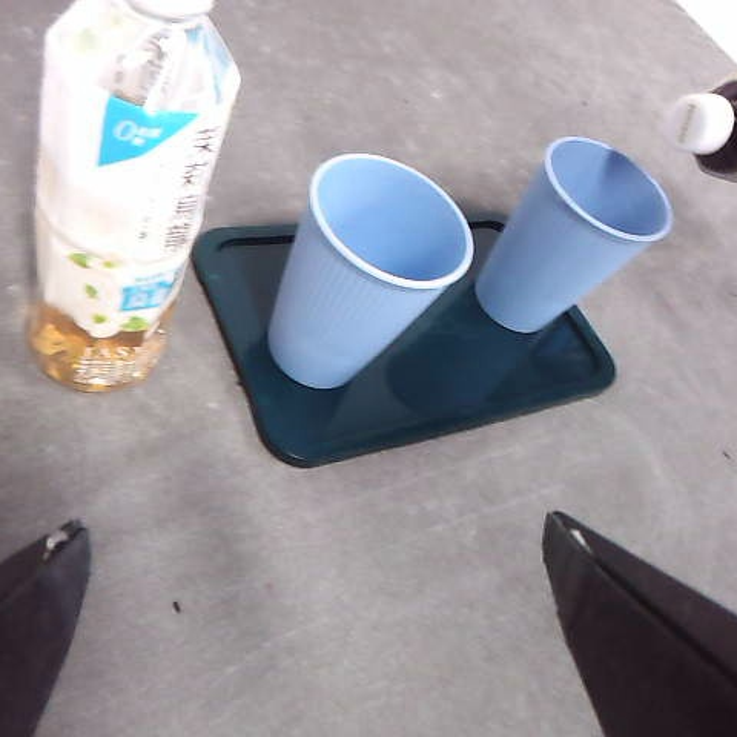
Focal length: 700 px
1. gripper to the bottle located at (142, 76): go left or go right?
left
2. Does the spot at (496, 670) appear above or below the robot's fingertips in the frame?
below
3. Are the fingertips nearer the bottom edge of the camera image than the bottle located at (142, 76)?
yes
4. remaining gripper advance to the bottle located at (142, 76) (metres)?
0.132
